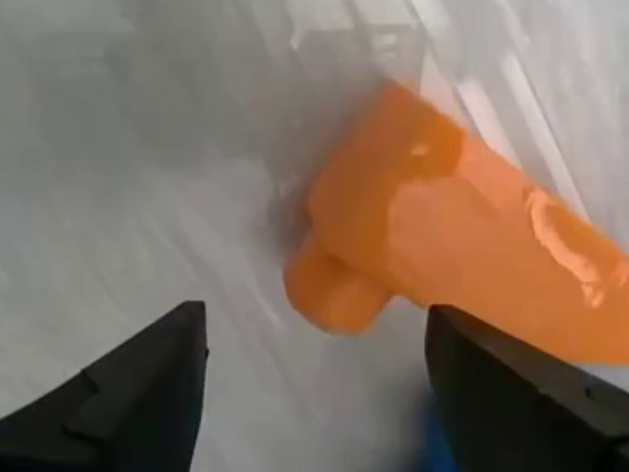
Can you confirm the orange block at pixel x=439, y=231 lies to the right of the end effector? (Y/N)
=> Y
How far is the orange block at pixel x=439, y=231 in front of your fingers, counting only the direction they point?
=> 2 cm
